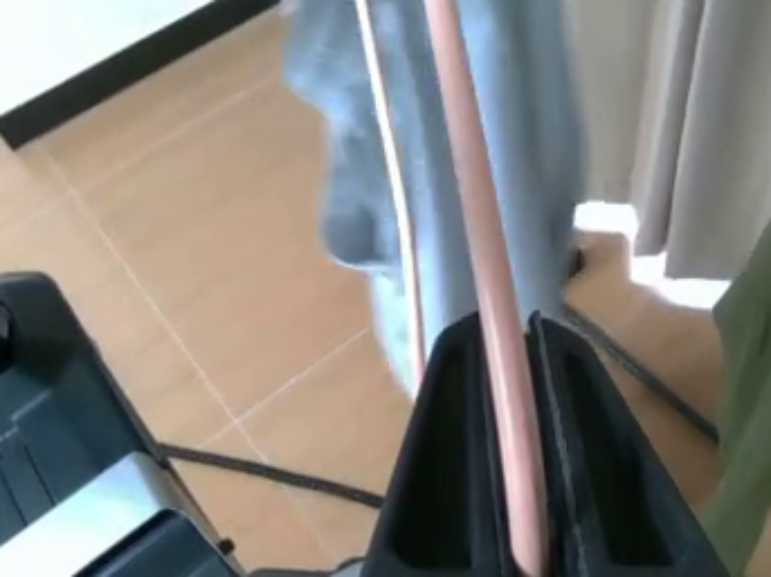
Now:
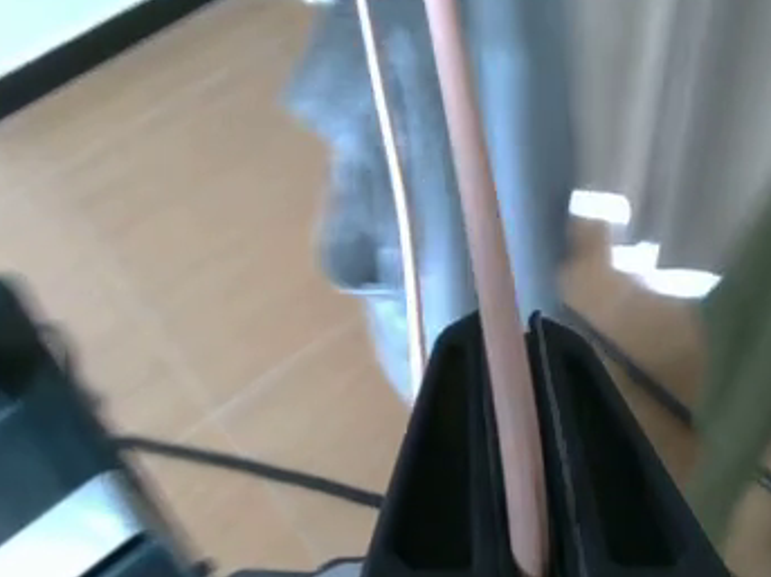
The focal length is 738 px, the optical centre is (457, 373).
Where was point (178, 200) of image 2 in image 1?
[204, 215]
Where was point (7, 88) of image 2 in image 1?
[42, 108]
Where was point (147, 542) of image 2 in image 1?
[173, 517]
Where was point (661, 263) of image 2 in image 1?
[671, 272]
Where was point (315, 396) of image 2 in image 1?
[334, 403]
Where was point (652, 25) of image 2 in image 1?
[663, 39]
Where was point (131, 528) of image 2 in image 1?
[158, 505]
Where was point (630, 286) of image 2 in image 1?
[645, 297]
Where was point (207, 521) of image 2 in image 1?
[230, 523]
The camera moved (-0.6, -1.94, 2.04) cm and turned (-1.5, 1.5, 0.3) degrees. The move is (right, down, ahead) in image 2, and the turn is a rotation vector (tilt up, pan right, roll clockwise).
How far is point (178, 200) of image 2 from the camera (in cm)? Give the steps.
Same point in image 1: (204, 215)
Lens distortion: small
Without the rotation = (204, 215) rotated by (1.5, -1.5, -0.3) degrees = (180, 194)
Parallax in y = 194 - 200 = -6 px, too small to triangulate
Depth by eye ≈ 150.8 cm
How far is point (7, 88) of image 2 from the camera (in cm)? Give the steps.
Same point in image 1: (42, 108)
Lens distortion: small
Without the rotation = (42, 108) rotated by (1.5, -1.5, -0.3) degrees = (10, 84)
Parallax in y = 84 - 88 = -4 px, too small to triangulate
Depth by eye ≈ 169.6 cm
